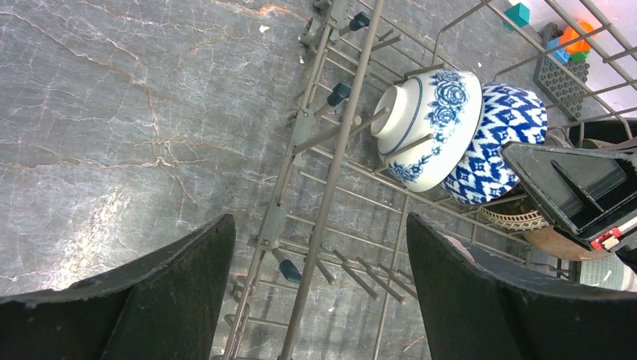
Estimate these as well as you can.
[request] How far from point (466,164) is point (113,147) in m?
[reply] about 0.282 m
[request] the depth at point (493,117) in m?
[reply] about 0.255 m
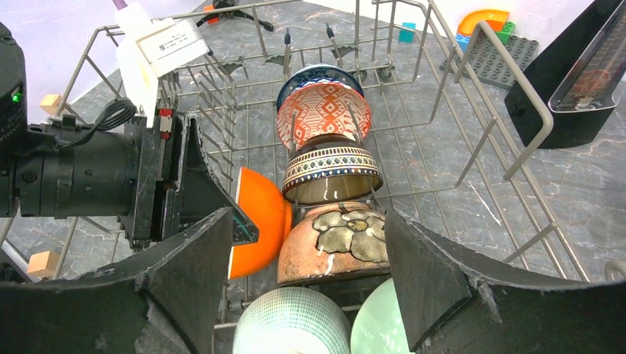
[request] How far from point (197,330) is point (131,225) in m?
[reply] about 0.137 m
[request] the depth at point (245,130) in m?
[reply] about 0.531 m
